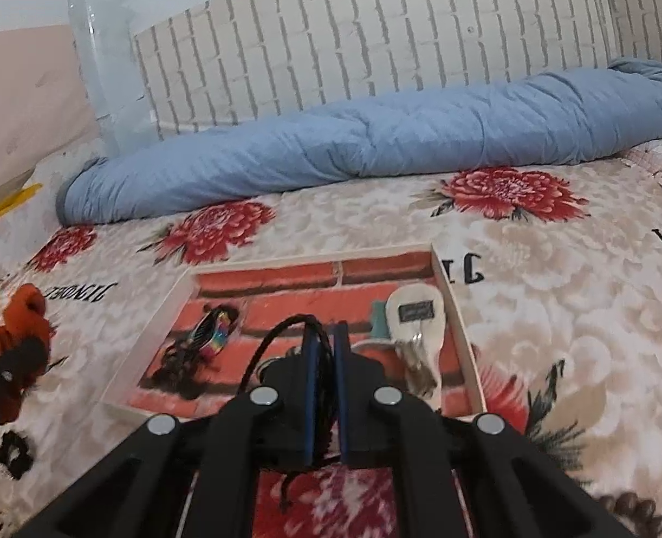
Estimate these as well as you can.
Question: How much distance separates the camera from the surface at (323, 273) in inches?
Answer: about 16.8 in

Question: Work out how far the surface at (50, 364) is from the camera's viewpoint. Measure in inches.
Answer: about 13.5 in

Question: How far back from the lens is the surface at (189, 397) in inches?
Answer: about 11.4 in

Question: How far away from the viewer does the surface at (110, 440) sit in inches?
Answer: about 9.5 in

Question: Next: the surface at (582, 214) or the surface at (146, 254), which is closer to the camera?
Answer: the surface at (582, 214)

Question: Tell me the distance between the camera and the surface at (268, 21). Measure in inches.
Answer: about 34.3 in

